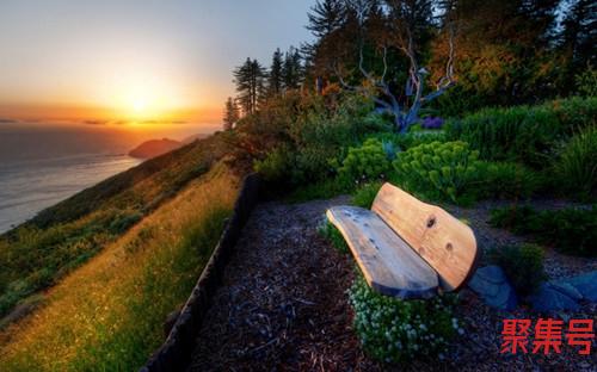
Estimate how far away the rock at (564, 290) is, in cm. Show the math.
Edge pixels: (550, 281), (583, 298)
True size: about 27.4 cm
Size in the image = sqrt((583 - 550)^2 + (298 - 281)^2) = 37 px
Focal length: about 290 px
Distance = focal length * true size / size in the image = 290 * 27.4 / 37 = 214.8 cm
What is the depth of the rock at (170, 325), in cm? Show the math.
Edge pixels: (178, 310), (164, 336)
True size: about 21.8 cm
Size in the image = sqrt((178 - 164)^2 + (336 - 310)^2) = 30 px
Distance = focal length * true size / size in the image = 290 * 21.8 / 30 = 210.7 cm
